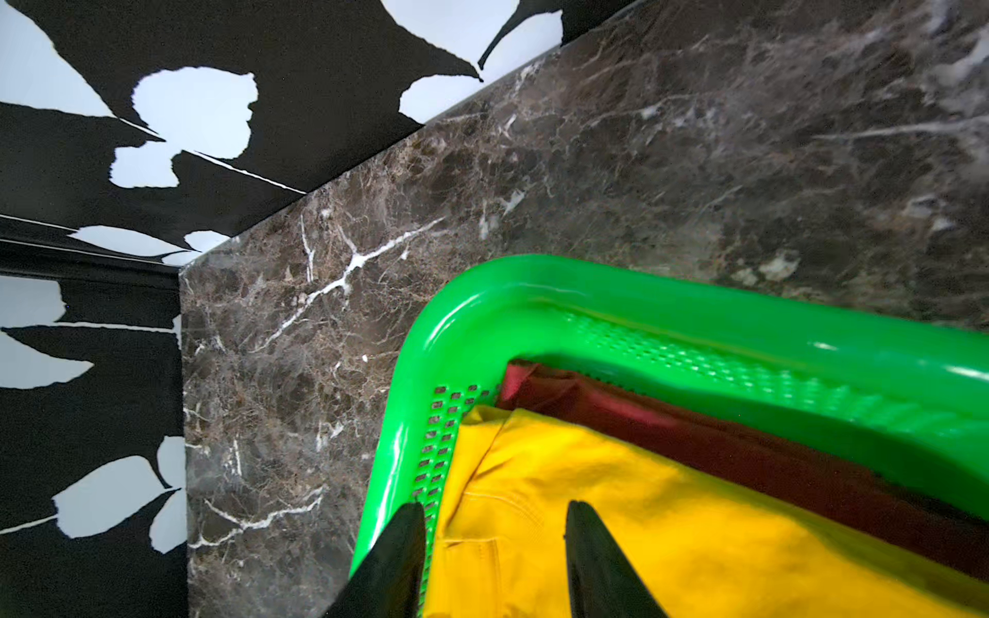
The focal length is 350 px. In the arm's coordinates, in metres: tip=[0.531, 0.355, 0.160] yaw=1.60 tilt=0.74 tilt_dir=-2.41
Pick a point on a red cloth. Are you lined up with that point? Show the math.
Red cloth: pixel (829, 485)
Where the gripper would land if lowered vertically: (586, 437)
Gap right in the picture ~ 0.097 m
Gap up in the picture ~ -0.011 m
Picture right, in the arm's axes = (cos(yaw), sin(yaw)) = (cos(1.60), sin(1.60)) = (-0.029, 1.000)
Picture up, in the arm's axes = (-sin(yaw), cos(yaw)) = (-1.000, -0.029)
Move = gap right * picture right + gap up * picture up = 0.097 * (-0.029, 1.000) + (-0.011) * (-1.000, -0.029) = (0.008, 0.097) m
Goal = tip + move = (0.531, 0.355) + (0.008, 0.097) = (0.539, 0.452) m
Length of the move = sqrt(0.008**2 + 0.097**2) = 0.097 m
Lined up (within 0.02 m)? 0.097 >= 0.02, so no
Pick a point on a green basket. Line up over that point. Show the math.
Green basket: pixel (867, 387)
Where the gripper would land if lowered vertically: (586, 437)
Gap right in the picture ~ 0.090 m
Gap up in the picture ~ 0.033 m
Picture right, in the arm's axes = (cos(yaw), sin(yaw)) = (cos(1.60), sin(1.60)) = (-0.029, 1.000)
Picture up, in the arm's axes = (-sin(yaw), cos(yaw)) = (-1.000, -0.029)
Move = gap right * picture right + gap up * picture up = 0.090 * (-0.029, 1.000) + 0.033 * (-1.000, -0.029) = (-0.036, 0.089) m
Goal = tip + move = (0.531, 0.355) + (-0.036, 0.089) = (0.495, 0.444) m
Length of the move = sqrt((-0.036)**2 + 0.089**2) = 0.096 m
Already lined up (within 0.02 m)? 0.096 >= 0.02, so no
